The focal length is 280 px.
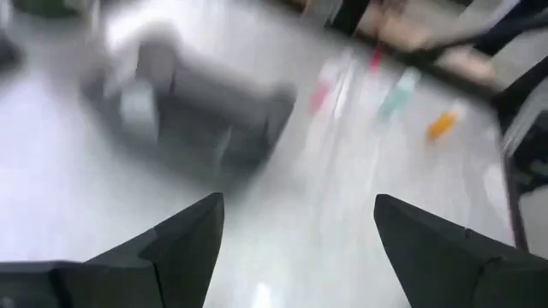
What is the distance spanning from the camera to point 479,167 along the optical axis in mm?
473

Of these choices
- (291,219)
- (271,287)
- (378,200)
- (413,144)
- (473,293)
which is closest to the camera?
(473,293)

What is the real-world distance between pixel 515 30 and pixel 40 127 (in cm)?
71.2

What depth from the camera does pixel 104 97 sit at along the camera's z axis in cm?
29.7

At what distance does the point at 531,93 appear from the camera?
19.59 inches

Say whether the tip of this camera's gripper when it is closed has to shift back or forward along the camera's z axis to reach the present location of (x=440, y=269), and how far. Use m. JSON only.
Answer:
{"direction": "back", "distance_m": 0.039}

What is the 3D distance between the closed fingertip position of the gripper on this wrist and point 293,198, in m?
0.250

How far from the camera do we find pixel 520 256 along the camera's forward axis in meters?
0.060

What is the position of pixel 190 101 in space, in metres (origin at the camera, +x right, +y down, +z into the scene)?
(-0.121, -0.078, 0.389)

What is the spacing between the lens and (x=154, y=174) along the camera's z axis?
328 mm

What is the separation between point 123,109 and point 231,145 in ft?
0.441

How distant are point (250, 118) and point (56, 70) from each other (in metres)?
0.237

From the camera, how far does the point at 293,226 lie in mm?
338

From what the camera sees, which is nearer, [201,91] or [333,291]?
[333,291]

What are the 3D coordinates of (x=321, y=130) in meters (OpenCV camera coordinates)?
(0.069, -0.040, 0.427)

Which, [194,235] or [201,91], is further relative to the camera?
[201,91]

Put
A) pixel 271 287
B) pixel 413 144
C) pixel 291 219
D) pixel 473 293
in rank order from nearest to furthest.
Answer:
pixel 473 293
pixel 271 287
pixel 291 219
pixel 413 144

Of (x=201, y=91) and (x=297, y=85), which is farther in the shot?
(x=297, y=85)

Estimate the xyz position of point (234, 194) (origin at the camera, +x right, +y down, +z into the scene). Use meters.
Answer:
(-0.052, 0.047, 0.340)

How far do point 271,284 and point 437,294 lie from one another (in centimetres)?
25.3

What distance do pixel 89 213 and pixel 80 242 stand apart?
0.030 metres

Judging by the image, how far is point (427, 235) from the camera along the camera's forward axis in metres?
0.075

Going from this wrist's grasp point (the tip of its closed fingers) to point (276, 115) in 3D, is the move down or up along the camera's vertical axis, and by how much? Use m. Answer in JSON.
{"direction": "up", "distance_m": 0.072}

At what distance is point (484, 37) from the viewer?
0.482m

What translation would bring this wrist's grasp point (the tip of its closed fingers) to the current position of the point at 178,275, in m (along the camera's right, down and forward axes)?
(-0.034, 0.010, -0.042)

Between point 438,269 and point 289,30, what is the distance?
1.780 ft

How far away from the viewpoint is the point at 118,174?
1.045 ft
